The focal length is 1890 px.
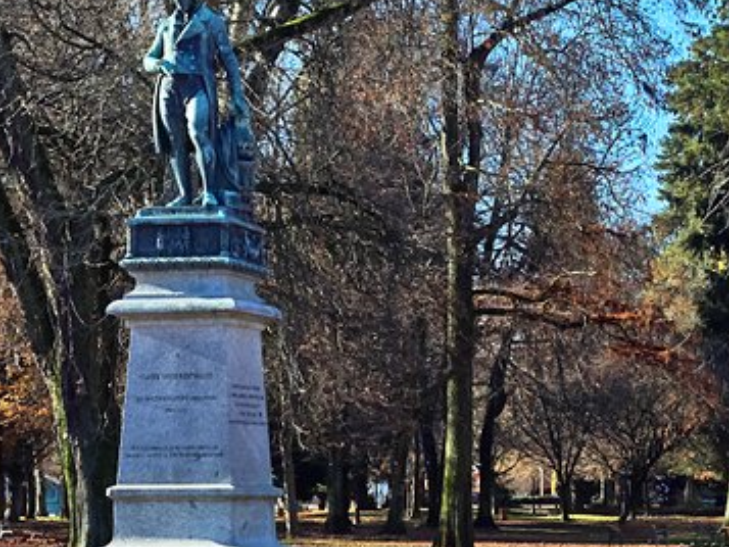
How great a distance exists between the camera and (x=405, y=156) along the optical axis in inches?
1196

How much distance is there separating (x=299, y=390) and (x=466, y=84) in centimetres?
740

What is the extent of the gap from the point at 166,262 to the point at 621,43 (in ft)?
44.7

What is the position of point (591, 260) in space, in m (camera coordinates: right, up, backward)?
(4.61, 0.27, -38.36)

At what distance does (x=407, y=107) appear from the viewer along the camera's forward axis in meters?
30.0

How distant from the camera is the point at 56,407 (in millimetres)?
28068

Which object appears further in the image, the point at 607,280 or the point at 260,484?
the point at 607,280

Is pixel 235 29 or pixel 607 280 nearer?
pixel 235 29

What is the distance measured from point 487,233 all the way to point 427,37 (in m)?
9.79

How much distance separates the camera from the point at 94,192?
81.0 ft

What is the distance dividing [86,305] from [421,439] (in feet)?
102

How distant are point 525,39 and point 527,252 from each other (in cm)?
947

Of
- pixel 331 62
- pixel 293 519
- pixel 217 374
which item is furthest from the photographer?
pixel 293 519

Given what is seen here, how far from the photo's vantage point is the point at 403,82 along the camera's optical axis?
28108 millimetres

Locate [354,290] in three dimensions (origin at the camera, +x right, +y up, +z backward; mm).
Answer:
(-151, -257, -28023)

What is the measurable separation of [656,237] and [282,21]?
35.2 metres

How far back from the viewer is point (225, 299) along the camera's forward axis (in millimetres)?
16151

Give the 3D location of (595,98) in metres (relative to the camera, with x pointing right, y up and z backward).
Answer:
(3.66, 2.77, -29.98)

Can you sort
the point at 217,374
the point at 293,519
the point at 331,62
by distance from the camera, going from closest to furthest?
the point at 217,374, the point at 331,62, the point at 293,519

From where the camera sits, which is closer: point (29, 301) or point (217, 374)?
point (217, 374)

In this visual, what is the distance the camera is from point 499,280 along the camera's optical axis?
3951 cm

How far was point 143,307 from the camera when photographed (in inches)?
635

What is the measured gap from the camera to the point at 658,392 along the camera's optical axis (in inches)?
2448
